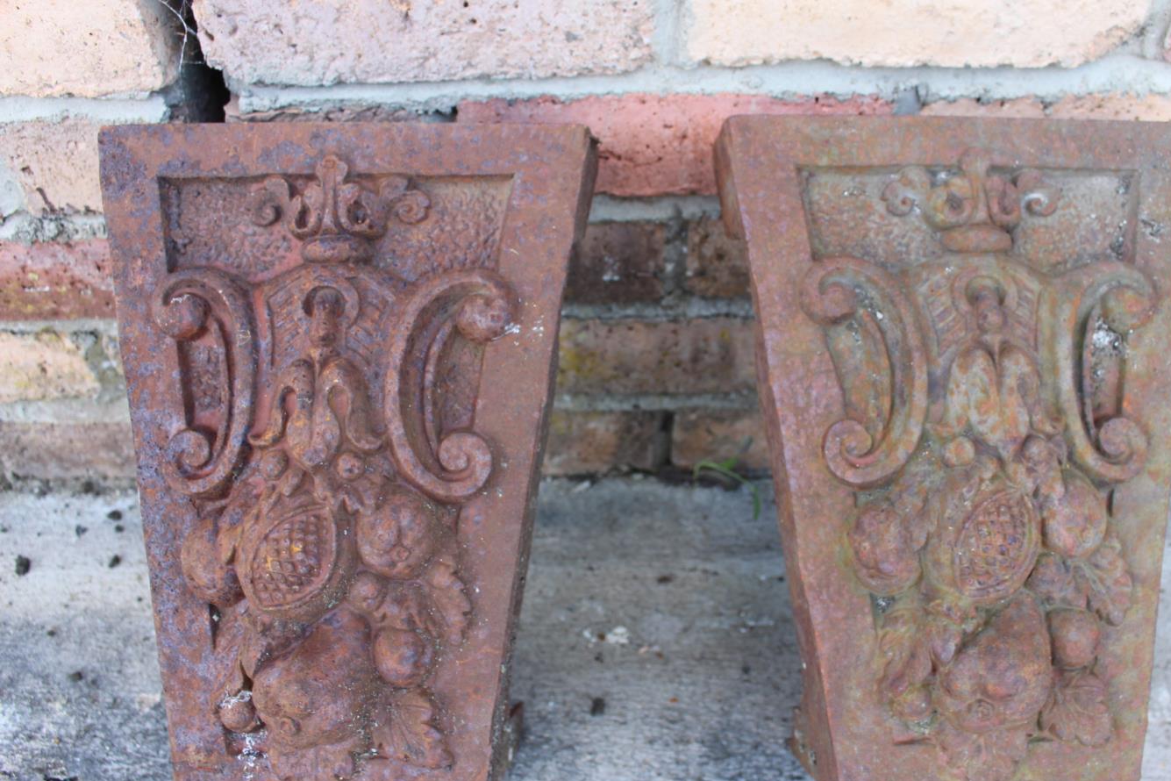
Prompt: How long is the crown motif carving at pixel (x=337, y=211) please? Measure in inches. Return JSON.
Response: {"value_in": 3.0}

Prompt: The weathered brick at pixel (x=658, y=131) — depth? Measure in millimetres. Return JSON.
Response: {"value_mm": 630}

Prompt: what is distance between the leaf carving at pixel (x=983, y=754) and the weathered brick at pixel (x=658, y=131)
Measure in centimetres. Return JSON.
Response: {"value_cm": 32.4}

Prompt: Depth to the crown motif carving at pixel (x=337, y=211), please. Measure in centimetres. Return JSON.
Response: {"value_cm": 55.4}

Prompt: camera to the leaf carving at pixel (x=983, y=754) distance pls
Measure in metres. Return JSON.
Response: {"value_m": 0.556}

